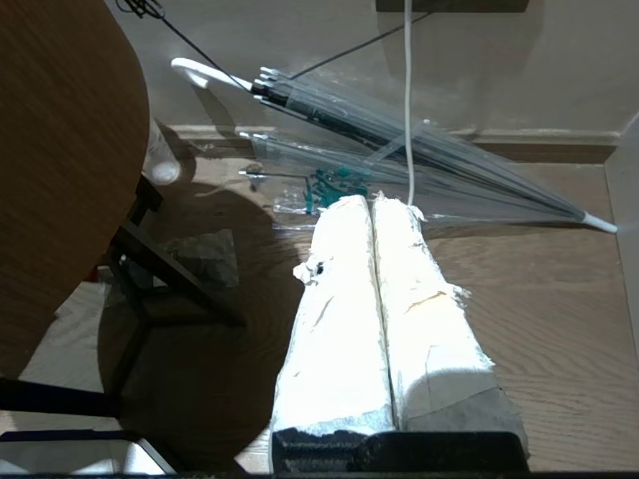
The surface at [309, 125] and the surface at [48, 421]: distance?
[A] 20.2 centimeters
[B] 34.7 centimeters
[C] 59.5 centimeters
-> [C] 59.5 centimeters
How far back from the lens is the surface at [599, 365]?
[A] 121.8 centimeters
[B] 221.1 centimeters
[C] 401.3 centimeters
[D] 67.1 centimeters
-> [D] 67.1 centimeters
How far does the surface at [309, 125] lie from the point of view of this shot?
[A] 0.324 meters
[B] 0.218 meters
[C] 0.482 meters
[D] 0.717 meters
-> [D] 0.717 meters
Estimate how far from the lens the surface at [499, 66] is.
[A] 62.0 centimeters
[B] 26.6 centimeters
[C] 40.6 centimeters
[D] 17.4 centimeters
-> [A] 62.0 centimeters
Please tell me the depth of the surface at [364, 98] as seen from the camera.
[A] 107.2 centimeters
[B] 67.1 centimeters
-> [B] 67.1 centimeters
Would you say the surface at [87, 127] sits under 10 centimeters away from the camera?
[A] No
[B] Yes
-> [A] No
